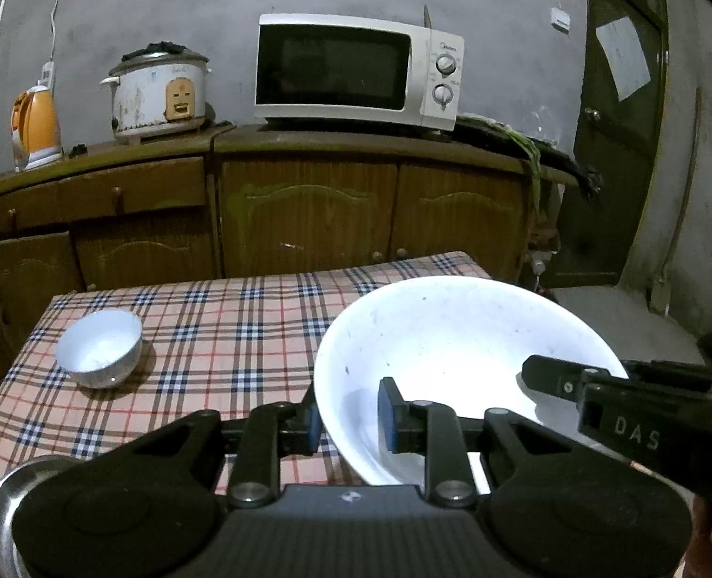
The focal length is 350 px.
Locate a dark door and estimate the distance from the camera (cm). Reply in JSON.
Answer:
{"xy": [624, 132], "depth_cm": 128.5}

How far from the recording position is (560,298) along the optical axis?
1.62 metres

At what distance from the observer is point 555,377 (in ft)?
0.50

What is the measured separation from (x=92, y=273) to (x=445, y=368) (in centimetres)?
86.5

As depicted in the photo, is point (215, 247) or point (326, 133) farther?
point (215, 247)

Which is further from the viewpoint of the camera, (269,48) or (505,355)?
(269,48)

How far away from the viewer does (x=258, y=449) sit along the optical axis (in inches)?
2.96

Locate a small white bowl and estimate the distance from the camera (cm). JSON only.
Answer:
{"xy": [99, 348], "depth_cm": 38.1}

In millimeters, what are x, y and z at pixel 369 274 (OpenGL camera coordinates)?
(26, 28, -686)

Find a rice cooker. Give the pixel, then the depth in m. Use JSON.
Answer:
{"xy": [157, 96], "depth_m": 0.647}

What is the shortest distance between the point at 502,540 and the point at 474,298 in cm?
16.5

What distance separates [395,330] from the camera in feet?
0.61

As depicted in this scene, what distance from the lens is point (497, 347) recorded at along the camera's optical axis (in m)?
0.19

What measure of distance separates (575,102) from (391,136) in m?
1.08

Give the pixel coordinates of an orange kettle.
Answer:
(33, 126)

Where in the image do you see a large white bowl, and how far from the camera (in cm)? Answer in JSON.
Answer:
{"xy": [452, 359], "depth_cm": 19.5}

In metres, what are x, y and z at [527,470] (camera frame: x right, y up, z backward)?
(0.037, -0.038, -0.060)

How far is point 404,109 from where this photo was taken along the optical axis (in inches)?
27.98

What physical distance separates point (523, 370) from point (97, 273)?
89.9 centimetres

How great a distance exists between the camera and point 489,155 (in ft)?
2.36

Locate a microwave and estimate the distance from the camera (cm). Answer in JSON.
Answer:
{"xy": [355, 76], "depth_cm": 66.2}

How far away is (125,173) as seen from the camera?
57.4 centimetres

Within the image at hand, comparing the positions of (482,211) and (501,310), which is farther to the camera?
(482,211)
